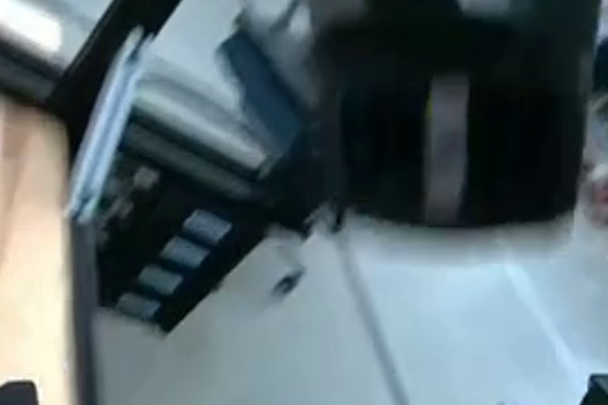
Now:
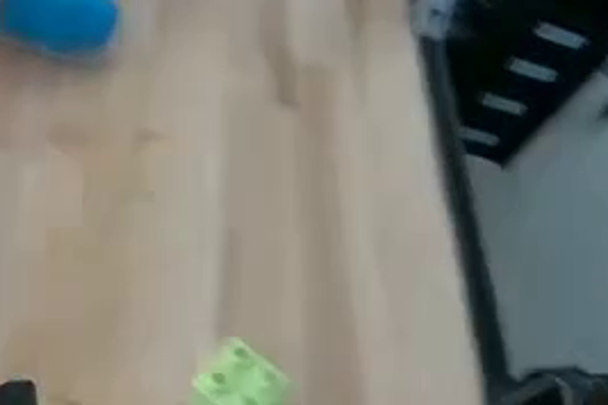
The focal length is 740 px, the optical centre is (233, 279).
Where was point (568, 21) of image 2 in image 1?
[220, 211]
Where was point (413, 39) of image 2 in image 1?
[63, 217]
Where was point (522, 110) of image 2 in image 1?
[174, 288]
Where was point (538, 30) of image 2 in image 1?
[194, 216]
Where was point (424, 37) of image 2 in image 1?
[73, 217]
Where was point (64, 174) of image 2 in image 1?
out of view
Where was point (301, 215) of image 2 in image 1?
out of view
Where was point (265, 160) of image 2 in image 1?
out of view
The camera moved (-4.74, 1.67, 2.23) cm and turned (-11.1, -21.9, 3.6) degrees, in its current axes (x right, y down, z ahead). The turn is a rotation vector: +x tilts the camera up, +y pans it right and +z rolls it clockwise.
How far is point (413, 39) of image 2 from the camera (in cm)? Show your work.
Match in image 1: (63, 217)
Lens distortion: small
Without the rotation = (63, 217) rotated by (11.1, 21.9, -3.6) degrees = (341, 71)
Disparity in x = 341 − 413 = -72 px
Pixels from centre = 341 − 233 = 108 px
Depth = (focal length × move right − pixels from centre × move ahead) / disparity = (740 × (-4.74) − 108 × 2.23) / (-72) = (-3507.6 − 240.84) / (-72) = -3748.44 / (-72) = 52.1 cm
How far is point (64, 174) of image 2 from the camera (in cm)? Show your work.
Match in image 1: out of view, so can't triangulate
Depth by eye ≈ 35.7 cm
